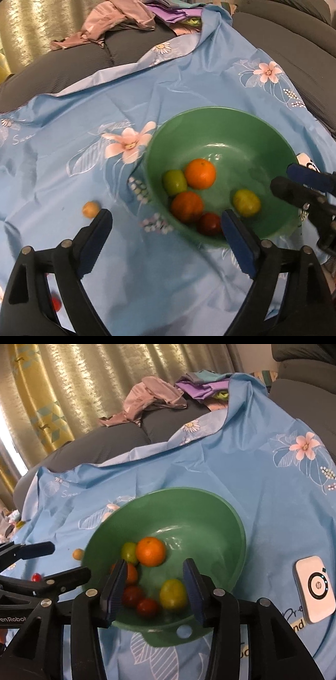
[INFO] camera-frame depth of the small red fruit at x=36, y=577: 0.257 metres
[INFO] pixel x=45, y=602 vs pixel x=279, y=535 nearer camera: pixel x=45, y=602
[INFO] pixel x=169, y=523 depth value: 0.271 metres
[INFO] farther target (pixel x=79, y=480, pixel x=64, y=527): pixel x=79, y=480
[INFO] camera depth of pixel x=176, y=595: 0.162 metres
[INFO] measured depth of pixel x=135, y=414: 0.525 metres
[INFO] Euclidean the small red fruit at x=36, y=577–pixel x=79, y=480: 0.395 metres
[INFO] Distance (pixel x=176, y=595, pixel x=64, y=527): 0.352 metres
